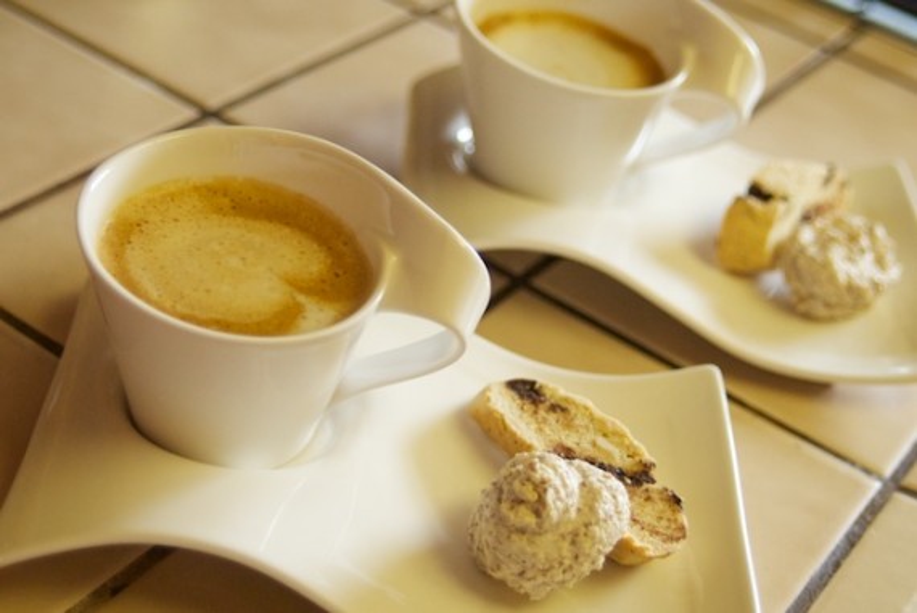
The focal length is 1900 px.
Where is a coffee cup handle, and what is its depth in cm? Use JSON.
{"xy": [423, 295], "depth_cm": 49.1}
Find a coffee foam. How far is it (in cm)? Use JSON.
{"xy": [235, 255], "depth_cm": 50.8}
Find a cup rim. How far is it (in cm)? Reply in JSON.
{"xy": [169, 319], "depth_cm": 45.8}
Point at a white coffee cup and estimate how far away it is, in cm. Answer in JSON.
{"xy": [277, 369], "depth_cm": 47.3}
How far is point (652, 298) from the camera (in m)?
0.625
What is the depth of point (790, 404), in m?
0.620
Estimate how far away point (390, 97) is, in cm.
74.1
